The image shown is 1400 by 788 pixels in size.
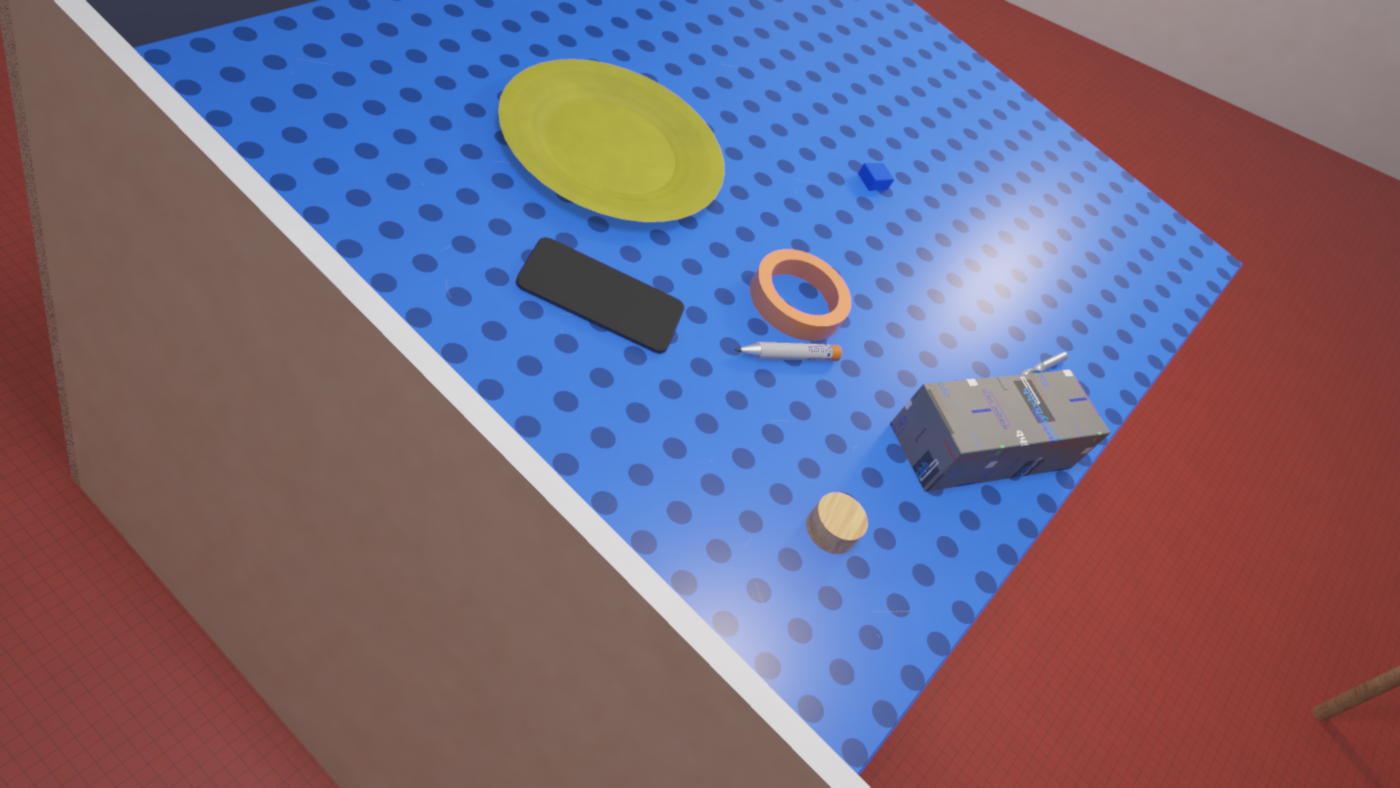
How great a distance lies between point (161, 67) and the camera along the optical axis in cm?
99.7

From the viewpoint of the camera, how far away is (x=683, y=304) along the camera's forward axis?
1042mm

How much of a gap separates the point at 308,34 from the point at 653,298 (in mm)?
454

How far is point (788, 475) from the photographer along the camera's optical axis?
0.970m

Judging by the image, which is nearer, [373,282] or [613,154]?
[373,282]

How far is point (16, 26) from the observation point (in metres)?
0.888

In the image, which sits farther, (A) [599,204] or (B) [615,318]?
(A) [599,204]

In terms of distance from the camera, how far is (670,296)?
3.418 feet

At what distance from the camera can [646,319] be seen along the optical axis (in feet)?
3.320

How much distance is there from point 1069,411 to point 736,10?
71.2 centimetres

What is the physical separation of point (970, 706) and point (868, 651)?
93.6cm

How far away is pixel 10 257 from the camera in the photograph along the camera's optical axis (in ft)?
5.244

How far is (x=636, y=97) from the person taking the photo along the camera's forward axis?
1.211m

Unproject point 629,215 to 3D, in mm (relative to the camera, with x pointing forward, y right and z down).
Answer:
(1078, -71, -180)

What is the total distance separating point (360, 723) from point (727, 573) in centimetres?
52.5

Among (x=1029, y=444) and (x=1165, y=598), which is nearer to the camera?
(x=1029, y=444)

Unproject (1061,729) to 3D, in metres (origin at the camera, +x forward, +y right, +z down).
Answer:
(1.762, 0.594, 0.552)
